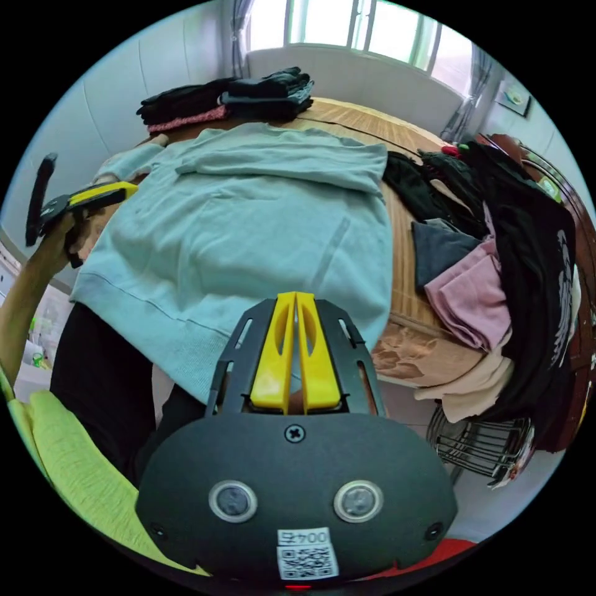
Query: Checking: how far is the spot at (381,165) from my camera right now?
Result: About 11.0 inches.
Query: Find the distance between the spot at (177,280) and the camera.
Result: About 7.8 inches.
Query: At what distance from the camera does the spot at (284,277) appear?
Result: About 7.4 inches.
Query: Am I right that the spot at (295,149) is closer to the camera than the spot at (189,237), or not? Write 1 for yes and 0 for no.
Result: 0
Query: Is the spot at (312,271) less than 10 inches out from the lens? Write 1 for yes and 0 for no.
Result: 1
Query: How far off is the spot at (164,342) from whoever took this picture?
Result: About 6.2 inches.
